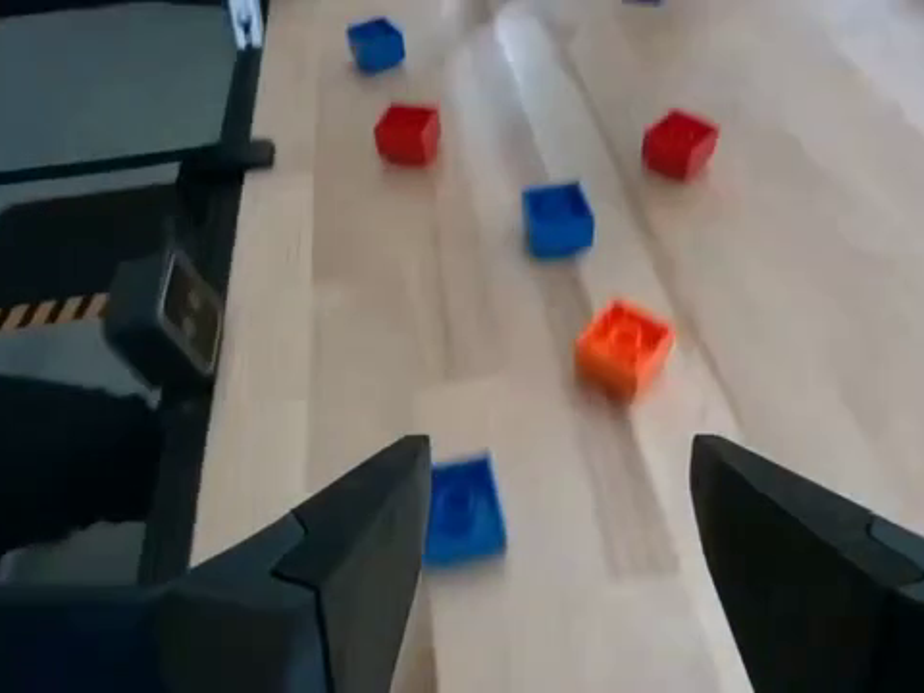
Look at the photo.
Query: From this vantage point, how far off is the orange block? Roughly is fine.
Result: 27 centimetres
Query: Tell me how wide the orange block is. Roughly is fine.
Result: 4 centimetres
